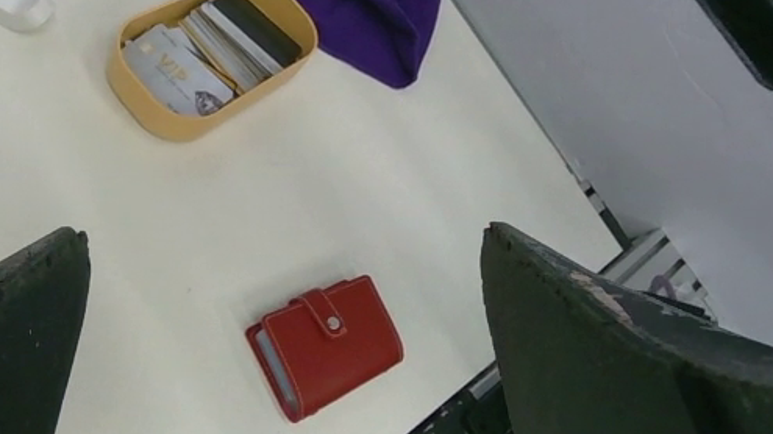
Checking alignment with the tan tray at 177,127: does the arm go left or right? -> left
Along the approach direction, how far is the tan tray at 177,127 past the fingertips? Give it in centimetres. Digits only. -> 26.2
